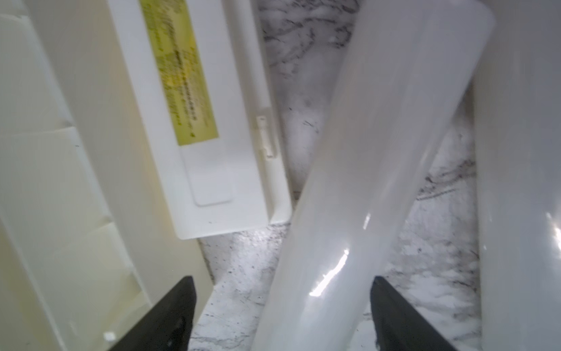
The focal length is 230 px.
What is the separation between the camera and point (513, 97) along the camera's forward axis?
14.5cm

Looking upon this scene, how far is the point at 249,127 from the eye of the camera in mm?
143

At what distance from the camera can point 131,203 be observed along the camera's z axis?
14.4 centimetres

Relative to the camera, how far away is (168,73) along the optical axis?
0.457ft

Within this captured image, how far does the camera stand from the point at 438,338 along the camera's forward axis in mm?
65

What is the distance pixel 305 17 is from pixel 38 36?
0.476 ft

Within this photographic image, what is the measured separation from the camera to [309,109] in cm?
16.6

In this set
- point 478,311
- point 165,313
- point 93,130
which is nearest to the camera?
point 165,313

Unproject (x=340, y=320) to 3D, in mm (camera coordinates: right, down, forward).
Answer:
(35, 79, 136)

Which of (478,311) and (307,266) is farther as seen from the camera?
(478,311)

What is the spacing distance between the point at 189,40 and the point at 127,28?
4.0cm

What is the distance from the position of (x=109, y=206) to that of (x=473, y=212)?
243 millimetres

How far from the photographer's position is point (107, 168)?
0.434 ft

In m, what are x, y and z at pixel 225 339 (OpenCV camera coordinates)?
(-0.053, 0.147, 0.227)

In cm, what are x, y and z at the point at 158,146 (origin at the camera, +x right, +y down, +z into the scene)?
(-8.2, -1.8, 15.3)

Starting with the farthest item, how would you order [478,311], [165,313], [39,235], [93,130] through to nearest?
[478,311] > [39,235] > [93,130] > [165,313]

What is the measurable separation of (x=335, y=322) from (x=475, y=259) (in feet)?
0.415

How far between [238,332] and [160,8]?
250mm

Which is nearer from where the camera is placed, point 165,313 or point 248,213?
point 165,313

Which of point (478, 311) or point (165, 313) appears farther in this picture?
point (478, 311)

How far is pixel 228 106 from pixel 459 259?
203mm

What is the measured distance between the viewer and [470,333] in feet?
0.624

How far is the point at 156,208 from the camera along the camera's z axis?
0.527 feet
